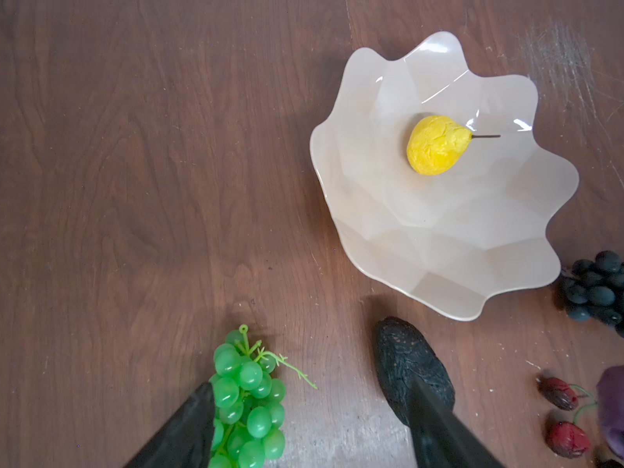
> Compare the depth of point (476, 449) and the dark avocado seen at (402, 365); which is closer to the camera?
point (476, 449)
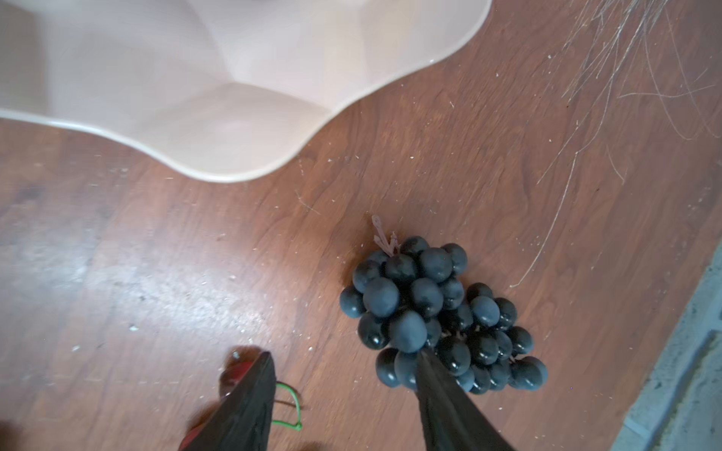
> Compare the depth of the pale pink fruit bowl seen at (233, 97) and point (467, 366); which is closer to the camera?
the pale pink fruit bowl seen at (233, 97)
